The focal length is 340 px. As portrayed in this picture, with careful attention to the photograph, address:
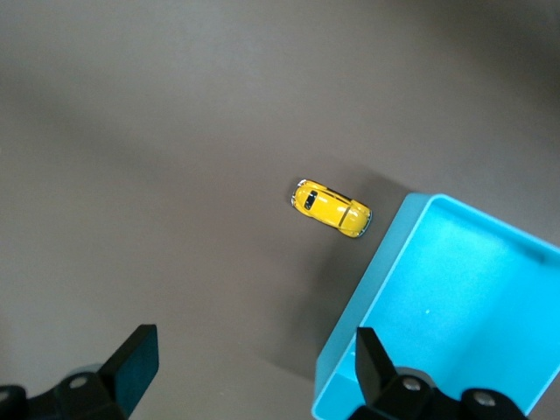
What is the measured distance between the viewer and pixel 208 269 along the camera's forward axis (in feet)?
1.640

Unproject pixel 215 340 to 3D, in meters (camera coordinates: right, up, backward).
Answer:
(-0.102, -0.200, -0.520)

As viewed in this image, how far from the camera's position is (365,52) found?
0.437 metres

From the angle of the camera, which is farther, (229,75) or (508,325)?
(508,325)

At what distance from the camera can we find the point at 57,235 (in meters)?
0.500

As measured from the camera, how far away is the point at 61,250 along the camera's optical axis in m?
0.504

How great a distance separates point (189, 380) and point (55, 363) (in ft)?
0.716

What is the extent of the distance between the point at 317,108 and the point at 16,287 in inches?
20.79

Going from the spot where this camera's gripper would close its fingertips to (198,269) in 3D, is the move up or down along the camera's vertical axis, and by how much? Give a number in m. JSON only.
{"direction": "down", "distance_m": 0.027}

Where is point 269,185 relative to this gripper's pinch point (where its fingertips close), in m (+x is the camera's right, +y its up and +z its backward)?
(-0.006, 0.097, -0.311)

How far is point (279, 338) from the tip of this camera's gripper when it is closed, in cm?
37.6

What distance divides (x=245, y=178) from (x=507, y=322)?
0.428 meters

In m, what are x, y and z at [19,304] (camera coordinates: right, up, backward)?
(-0.409, -0.146, -0.523)

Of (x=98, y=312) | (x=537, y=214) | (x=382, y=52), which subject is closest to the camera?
(x=382, y=52)

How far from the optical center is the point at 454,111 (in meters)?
0.446

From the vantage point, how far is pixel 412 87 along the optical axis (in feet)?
1.453

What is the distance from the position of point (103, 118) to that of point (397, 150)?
40.7cm

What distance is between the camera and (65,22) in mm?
445

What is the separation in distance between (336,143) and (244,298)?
10.30 inches

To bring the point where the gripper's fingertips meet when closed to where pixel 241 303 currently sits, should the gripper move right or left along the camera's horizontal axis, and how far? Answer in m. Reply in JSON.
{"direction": "left", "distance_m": 0.051}

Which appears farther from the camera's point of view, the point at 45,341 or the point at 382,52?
the point at 45,341

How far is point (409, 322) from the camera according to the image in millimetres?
501

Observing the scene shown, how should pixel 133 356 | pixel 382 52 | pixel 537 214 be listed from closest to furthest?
pixel 133 356, pixel 382 52, pixel 537 214

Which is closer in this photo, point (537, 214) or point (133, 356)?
point (133, 356)

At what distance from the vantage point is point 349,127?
456 mm

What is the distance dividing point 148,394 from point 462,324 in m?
0.502

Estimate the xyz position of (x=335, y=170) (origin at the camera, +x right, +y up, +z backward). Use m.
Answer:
(0.074, 0.057, -0.468)
